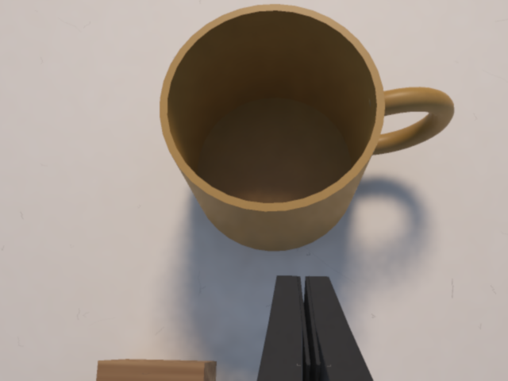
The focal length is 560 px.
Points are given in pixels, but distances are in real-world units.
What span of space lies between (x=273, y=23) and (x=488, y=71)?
0.455 feet

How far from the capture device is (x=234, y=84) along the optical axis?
27.5cm

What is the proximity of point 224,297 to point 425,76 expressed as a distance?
0.524 ft

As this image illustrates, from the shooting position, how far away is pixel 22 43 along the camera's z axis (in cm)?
32.3

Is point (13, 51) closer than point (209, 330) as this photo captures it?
No

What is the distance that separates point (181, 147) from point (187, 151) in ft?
0.07

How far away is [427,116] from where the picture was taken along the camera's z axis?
0.822ft

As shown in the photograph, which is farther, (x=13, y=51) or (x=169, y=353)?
(x=13, y=51)

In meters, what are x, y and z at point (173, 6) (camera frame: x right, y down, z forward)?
(-0.047, -0.107, 0.324)

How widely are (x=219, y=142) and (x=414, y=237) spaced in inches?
4.37

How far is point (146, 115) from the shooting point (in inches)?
12.05

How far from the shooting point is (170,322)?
0.28 m

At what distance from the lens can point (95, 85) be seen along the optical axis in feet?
1.03

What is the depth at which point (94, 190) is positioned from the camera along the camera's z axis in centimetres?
29.6

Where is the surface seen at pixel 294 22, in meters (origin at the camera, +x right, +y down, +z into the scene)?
(0.017, -0.069, 0.229)

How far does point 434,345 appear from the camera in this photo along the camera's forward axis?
0.873ft

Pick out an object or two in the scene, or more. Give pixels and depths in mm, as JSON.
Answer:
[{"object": "mug", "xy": [282, 122], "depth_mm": 297}]
